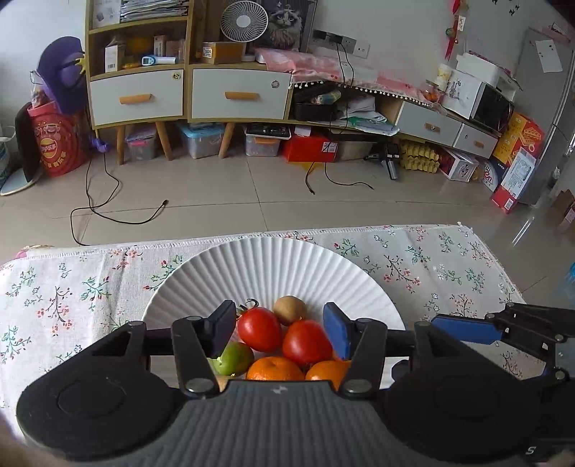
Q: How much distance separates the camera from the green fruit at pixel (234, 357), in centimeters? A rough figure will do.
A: It's roughly 17 cm from the lens.
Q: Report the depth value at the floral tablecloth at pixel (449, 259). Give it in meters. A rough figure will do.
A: The depth is 0.34 m.
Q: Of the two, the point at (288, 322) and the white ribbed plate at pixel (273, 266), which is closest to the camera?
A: The point at (288, 322) is nearer the lens.
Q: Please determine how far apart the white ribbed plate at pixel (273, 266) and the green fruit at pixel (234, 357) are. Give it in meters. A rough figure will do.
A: I get 0.10 m.
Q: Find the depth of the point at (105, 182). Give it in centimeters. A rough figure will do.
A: About 86 cm.
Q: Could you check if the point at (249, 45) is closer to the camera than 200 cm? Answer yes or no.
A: yes
